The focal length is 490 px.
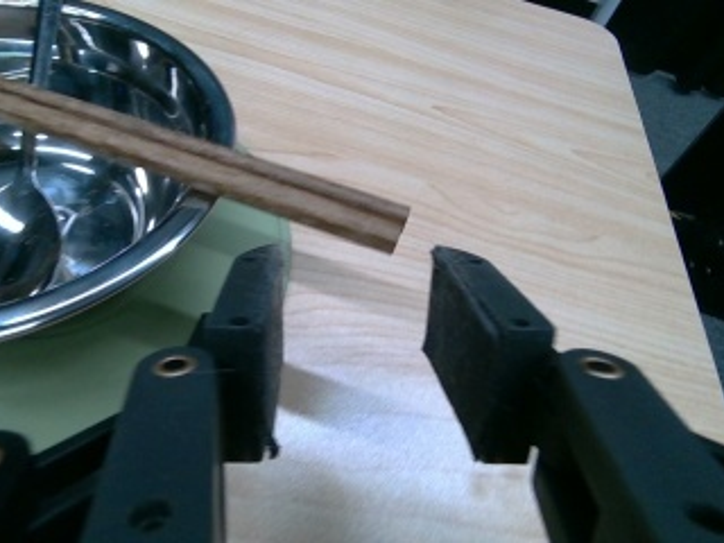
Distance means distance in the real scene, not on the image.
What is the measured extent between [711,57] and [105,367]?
2039 millimetres

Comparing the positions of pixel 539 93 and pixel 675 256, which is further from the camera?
pixel 539 93

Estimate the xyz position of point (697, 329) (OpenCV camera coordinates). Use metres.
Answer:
(0.131, 0.023, 0.205)

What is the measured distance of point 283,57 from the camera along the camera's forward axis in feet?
0.849

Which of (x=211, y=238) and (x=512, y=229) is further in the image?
(x=512, y=229)

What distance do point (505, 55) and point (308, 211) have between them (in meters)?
0.264

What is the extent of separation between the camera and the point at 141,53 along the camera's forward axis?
157 mm

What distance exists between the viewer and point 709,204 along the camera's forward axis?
1103 millimetres

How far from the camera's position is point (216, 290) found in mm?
156

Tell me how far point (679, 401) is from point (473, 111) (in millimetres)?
163

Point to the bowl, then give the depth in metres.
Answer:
(109, 202), 0.162 metres

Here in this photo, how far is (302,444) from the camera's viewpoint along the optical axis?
0.458ft

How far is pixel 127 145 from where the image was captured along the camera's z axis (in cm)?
9.9

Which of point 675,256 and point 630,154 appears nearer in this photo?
point 675,256

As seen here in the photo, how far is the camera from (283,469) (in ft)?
0.440

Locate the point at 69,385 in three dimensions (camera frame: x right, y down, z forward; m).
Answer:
(-0.080, 0.031, 0.128)

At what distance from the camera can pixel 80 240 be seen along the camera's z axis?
0.495ft

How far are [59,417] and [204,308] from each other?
0.050 meters
